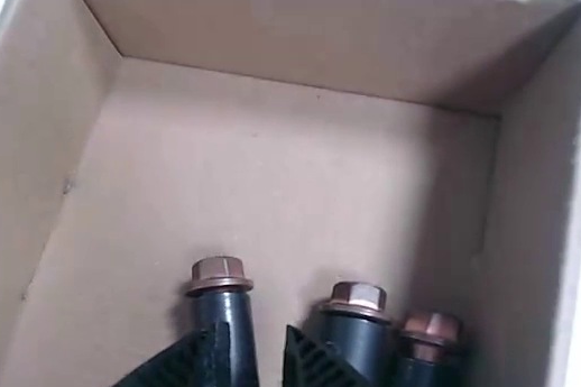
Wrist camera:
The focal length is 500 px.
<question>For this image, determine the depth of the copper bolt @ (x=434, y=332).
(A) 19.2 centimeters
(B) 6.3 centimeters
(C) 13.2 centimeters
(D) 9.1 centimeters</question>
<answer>C</answer>
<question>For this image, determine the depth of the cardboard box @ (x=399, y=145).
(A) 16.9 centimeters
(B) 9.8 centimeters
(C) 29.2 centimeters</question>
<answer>A</answer>
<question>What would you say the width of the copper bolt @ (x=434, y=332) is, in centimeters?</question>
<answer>1.4 centimeters</answer>
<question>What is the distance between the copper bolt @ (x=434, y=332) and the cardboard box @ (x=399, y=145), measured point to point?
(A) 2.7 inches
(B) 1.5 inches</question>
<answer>A</answer>
